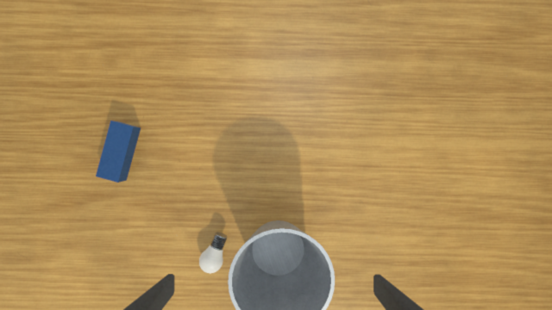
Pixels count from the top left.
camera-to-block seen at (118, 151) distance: 317 mm
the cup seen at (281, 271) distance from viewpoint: 342 mm
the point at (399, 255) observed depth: 350 mm
